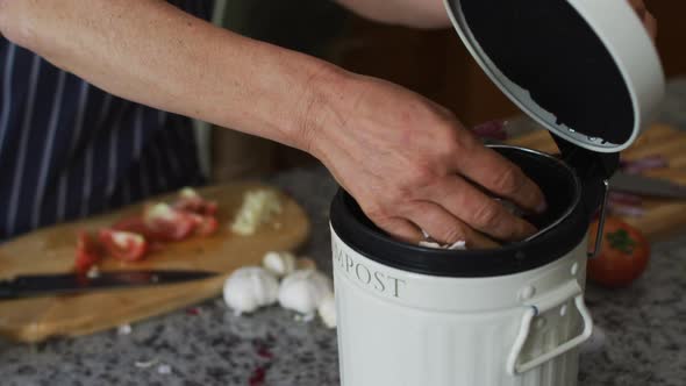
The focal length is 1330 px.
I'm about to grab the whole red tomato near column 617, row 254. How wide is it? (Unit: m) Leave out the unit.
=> 0.06
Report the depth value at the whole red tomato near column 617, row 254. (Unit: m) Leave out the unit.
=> 1.20
